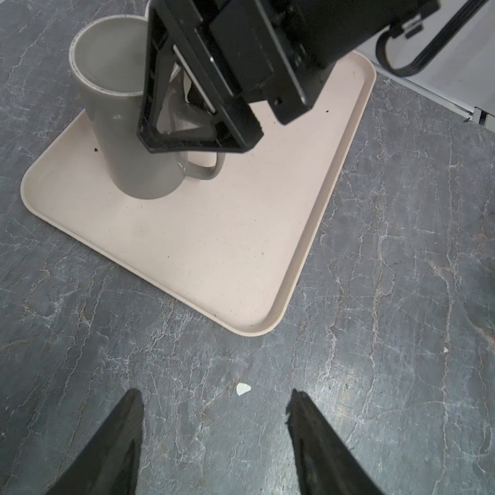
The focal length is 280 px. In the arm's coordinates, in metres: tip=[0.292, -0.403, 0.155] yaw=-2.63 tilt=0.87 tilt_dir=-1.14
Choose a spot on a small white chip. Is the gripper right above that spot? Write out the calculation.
Small white chip: at (243, 389)
Where the gripper would land: (199, 384)
Error right in the image: about 0.036 m
Error up in the image: about -0.003 m
Image right, in the arm's axes = (cos(yaw), sin(yaw)) = (cos(-2.63), sin(-2.63)) = (-0.872, -0.490)
Image up, in the arm's axes = (-sin(yaw), cos(yaw)) = (0.490, -0.872)
Move = error right * image right + error up * image up = 0.036 * (-0.872, -0.490) + (-0.003) * (0.490, -0.872) = (-0.033, -0.015) m
New position = tip + move = (0.292, -0.403) + (-0.033, -0.015) = (0.259, -0.418) m
Distance to move = sqrt((-0.033)^2 + (-0.015)^2) = 0.036 m
Lined up (within 0.02 m)? 0.036 >= 0.02, so no
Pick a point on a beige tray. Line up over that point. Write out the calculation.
Beige tray: at (200, 257)
Where the gripper would land: (199, 384)
Error right in the image: about -0.001 m
Error up in the image: about 0.102 m
Image right, in the arm's axes = (cos(yaw), sin(yaw)) = (cos(-2.63), sin(-2.63)) = (-0.872, -0.490)
Image up, in the arm's axes = (-sin(yaw), cos(yaw)) = (0.490, -0.872)
Move = error right * image right + error up * image up = -0.001 * (-0.872, -0.490) + 0.102 * (0.490, -0.872) = (0.051, -0.088) m
New position = tip + move = (0.292, -0.403) + (0.051, -0.088) = (0.343, -0.491) m
Distance to move = sqrt(0.051^2 + (-0.088)^2) = 0.102 m
Lined up to begin with (within 0.02 m)? 0.102 >= 0.02, so no
